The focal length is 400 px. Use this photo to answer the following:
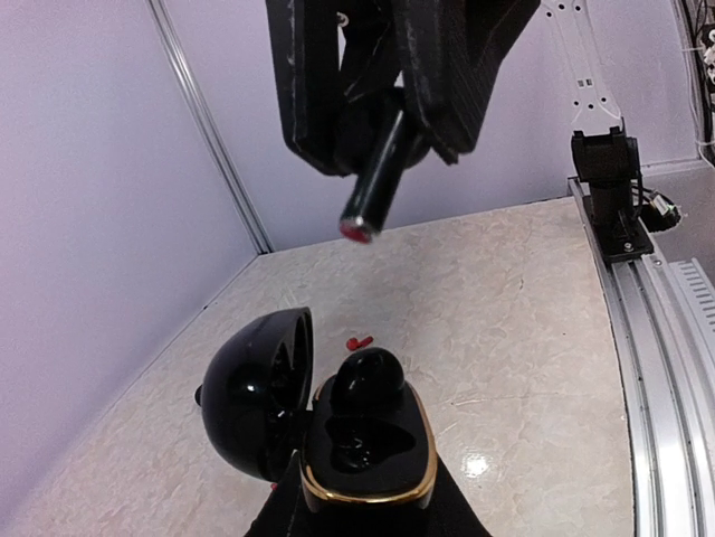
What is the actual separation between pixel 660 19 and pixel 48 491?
1.24 m

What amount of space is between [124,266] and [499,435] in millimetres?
681

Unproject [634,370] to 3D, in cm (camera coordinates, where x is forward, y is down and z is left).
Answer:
(28.0, 8.9, -24.1)

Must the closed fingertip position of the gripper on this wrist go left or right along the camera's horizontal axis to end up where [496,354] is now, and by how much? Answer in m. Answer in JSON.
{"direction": "right", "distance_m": 0.136}

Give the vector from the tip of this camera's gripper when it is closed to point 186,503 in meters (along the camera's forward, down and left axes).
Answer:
(0.233, 0.188, 0.177)

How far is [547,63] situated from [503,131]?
0.512 feet

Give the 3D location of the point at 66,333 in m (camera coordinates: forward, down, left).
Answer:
(0.532, 0.109, 0.492)

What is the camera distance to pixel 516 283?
462 mm

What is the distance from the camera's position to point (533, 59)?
0.58 metres

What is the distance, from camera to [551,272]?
17.71 inches

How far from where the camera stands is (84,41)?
0.57 m

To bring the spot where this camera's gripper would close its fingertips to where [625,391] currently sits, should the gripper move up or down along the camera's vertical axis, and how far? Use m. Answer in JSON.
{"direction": "down", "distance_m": 0.050}

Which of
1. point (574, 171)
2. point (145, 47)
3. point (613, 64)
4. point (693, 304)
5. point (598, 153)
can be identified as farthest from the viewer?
point (145, 47)

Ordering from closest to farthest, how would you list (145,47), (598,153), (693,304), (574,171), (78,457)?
(693,304) < (598,153) < (78,457) < (574,171) < (145,47)

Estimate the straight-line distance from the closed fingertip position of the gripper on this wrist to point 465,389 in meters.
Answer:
0.28

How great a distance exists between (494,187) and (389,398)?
2.388ft

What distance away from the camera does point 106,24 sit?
61.6 cm

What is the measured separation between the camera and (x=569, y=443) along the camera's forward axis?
0.830 feet

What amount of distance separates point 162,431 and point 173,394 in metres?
0.08

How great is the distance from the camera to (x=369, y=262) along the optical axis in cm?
67.4

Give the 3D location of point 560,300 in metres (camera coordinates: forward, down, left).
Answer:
(0.400, 0.035, -0.224)

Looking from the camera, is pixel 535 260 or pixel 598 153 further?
pixel 535 260

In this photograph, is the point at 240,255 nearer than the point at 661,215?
No

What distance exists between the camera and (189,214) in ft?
2.66

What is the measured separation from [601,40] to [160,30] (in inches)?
37.09

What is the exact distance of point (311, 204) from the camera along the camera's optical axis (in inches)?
35.44

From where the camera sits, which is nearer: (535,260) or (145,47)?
(535,260)
